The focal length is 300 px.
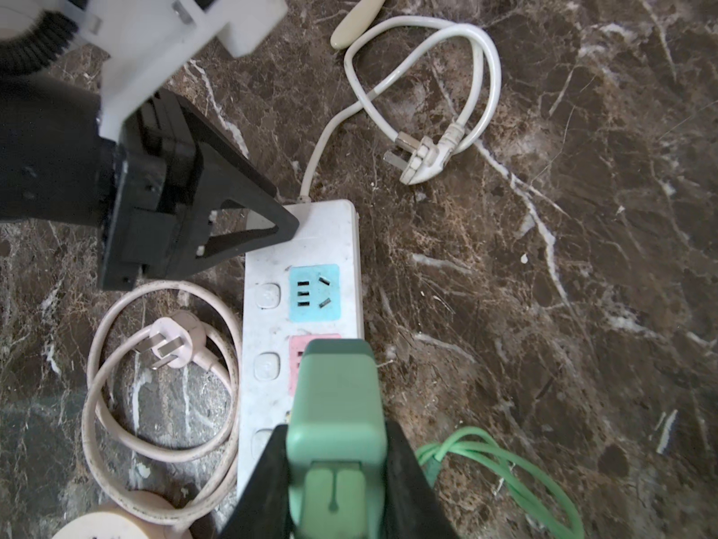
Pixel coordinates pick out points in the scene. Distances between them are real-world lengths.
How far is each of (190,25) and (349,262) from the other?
0.133 metres

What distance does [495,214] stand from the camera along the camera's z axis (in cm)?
22.7

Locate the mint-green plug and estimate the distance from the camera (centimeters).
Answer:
[336,387], 8.9 centimeters

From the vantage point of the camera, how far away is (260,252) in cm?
20.4

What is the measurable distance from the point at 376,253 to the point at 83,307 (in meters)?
0.250

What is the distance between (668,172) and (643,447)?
0.559ft

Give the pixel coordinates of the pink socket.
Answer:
[298, 346]

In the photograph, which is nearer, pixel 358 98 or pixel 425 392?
pixel 425 392

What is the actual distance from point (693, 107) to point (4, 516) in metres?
0.577

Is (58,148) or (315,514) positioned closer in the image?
(315,514)

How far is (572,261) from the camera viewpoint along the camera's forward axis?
216 mm

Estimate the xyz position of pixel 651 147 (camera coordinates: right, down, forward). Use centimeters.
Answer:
(20.6, -8.1, 22.9)

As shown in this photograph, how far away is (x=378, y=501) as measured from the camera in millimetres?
77

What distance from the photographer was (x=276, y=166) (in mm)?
251

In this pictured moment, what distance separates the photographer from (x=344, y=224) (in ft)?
0.663

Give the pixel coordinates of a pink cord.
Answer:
(107, 355)

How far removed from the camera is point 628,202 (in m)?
0.222

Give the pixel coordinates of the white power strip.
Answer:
(302, 243)

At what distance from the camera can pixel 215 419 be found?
8.30 inches

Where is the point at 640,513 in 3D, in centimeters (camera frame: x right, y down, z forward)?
(15.8, 12.9, 18.4)

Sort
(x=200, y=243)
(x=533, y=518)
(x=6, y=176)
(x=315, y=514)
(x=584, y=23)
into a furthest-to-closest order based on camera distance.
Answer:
(x=584, y=23) → (x=533, y=518) → (x=200, y=243) → (x=6, y=176) → (x=315, y=514)
